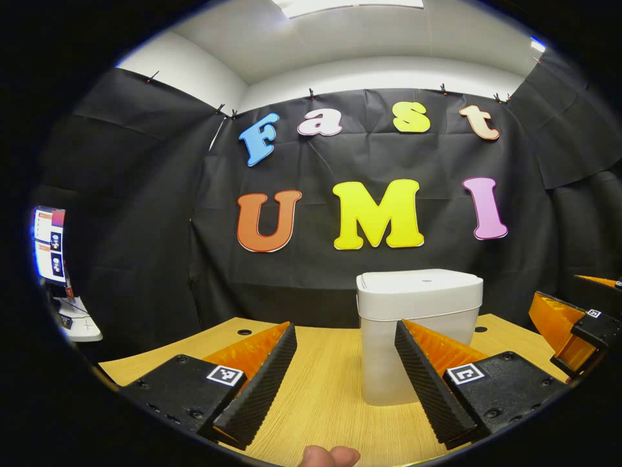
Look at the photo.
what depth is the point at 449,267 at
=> 0.635 meters
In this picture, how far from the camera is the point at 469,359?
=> 0.063 meters
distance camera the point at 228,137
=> 1.037 meters
